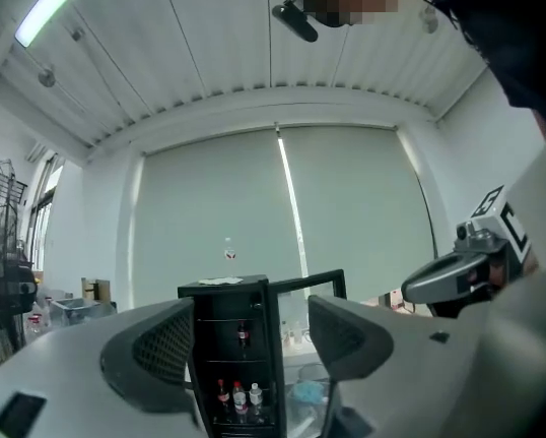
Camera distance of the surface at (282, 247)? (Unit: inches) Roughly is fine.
The depth is 55 in.
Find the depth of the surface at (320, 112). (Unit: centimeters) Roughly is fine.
Close to 167 cm.
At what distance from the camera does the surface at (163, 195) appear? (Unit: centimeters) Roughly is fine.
150 cm, roughly.
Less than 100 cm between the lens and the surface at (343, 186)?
No
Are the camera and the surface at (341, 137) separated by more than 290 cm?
No
